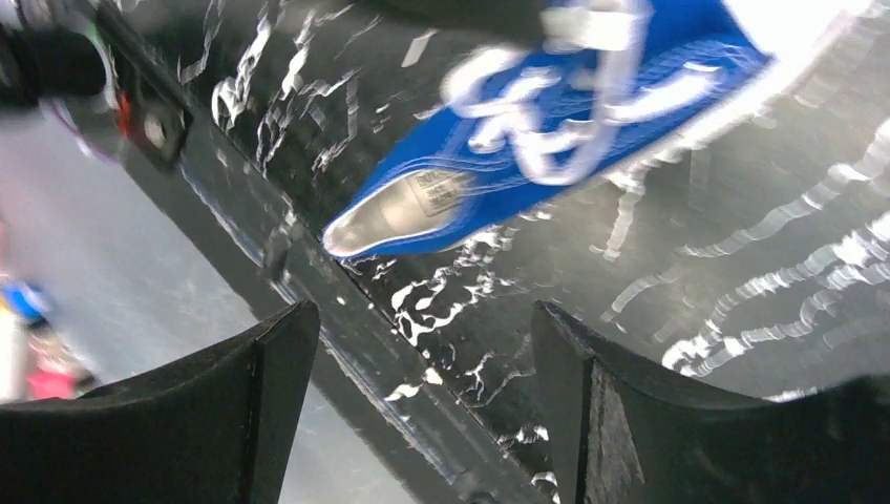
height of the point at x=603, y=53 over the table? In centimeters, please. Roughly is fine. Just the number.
5
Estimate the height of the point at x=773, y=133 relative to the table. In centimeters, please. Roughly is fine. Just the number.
0
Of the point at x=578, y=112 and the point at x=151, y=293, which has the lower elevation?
point at x=151, y=293
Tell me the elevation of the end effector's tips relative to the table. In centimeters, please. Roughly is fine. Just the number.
14
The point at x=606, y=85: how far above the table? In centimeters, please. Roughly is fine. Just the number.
5
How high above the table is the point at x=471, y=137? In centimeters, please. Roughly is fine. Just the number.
6
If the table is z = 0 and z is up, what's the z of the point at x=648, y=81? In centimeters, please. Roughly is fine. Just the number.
5
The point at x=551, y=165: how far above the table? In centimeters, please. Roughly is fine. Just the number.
6
